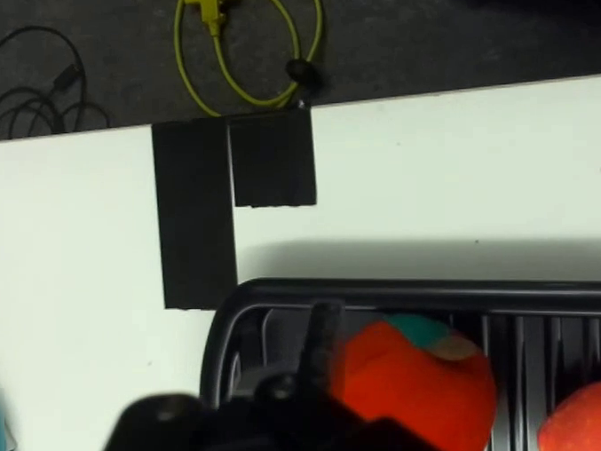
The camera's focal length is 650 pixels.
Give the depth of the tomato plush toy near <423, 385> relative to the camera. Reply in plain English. The tomato plush toy near <423, 385> lies at roughly 25.7 centimeters from the camera.
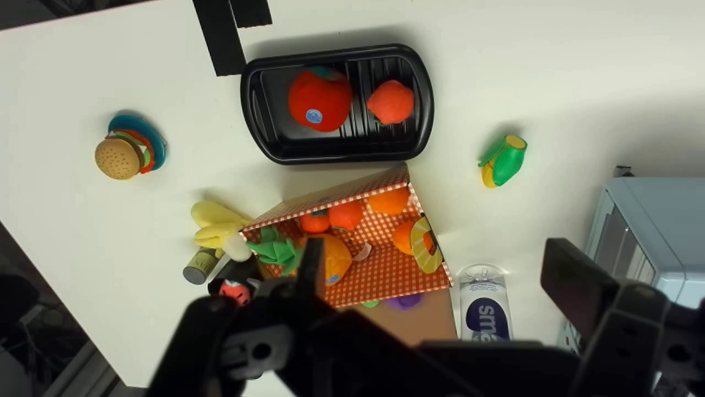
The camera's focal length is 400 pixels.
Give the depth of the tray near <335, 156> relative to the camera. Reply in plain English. The tray near <335, 156> lies at roughly 56.7 centimeters from the camera.
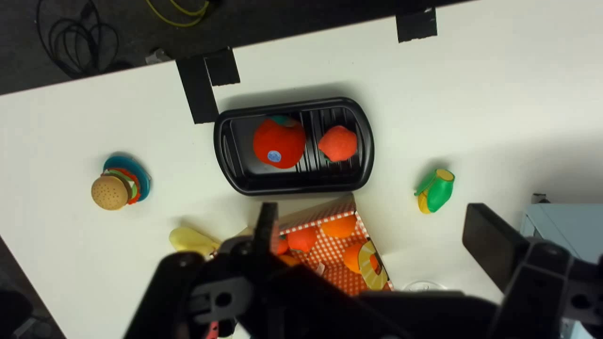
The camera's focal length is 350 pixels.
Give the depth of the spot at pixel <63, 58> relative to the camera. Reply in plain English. The spot at pixel <63, 58> lies at roughly 158.9 centimeters from the camera.
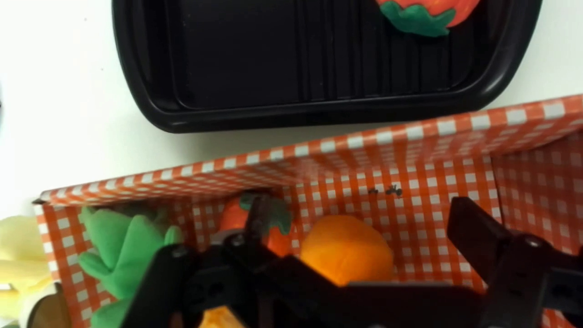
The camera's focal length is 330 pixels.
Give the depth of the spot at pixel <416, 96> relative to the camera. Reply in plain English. The spot at pixel <416, 96> lies at roughly 18.2 centimeters from the camera.
